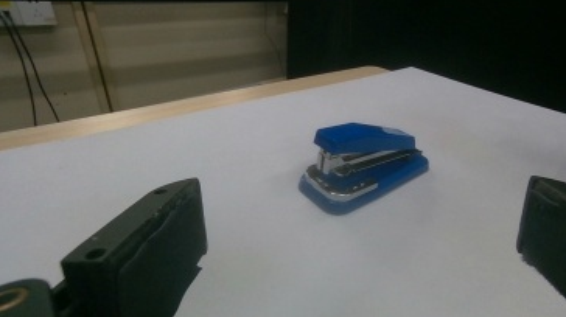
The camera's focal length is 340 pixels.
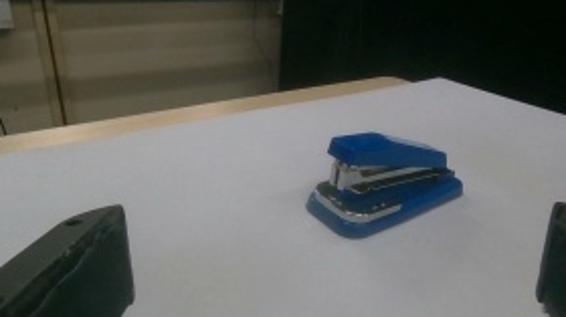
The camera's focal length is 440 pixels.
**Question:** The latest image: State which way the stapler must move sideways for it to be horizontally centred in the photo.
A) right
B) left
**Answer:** B) left

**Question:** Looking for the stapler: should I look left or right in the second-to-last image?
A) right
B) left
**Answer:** A) right

